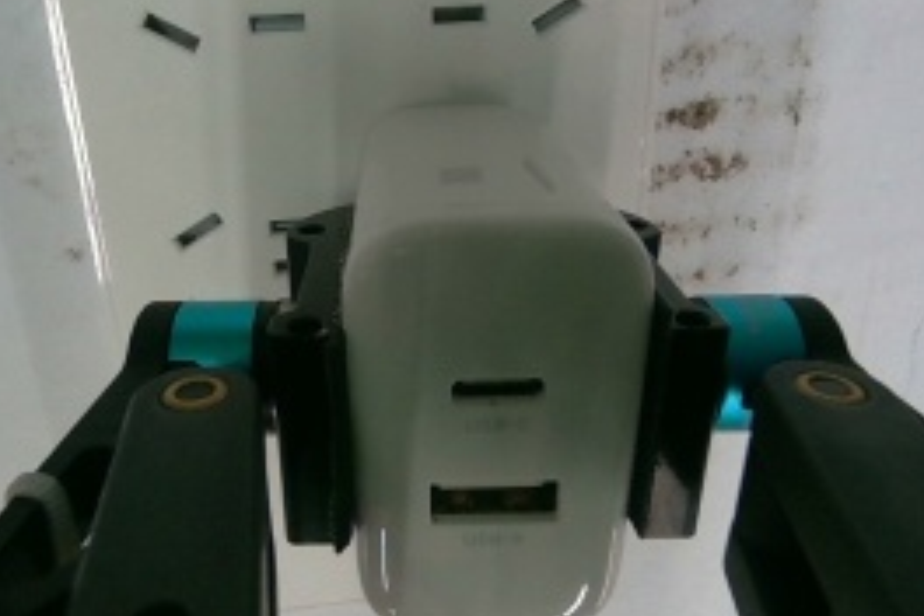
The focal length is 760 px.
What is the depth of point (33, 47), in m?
0.126
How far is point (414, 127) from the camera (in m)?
0.105
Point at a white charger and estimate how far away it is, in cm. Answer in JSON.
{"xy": [498, 292], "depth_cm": 7.7}
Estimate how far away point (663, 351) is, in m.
0.081
